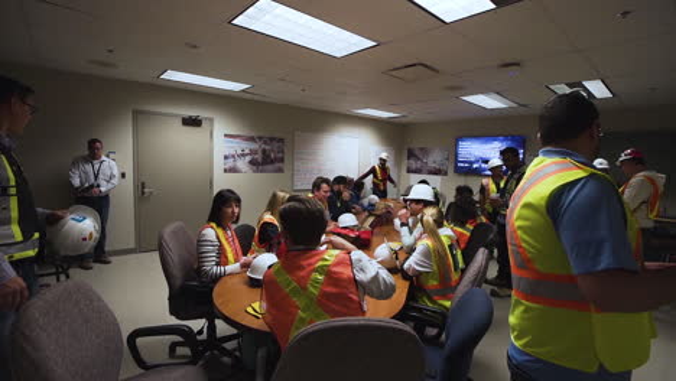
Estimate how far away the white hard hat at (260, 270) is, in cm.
169.6
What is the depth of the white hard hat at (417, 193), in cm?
252.7
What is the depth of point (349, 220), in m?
2.68
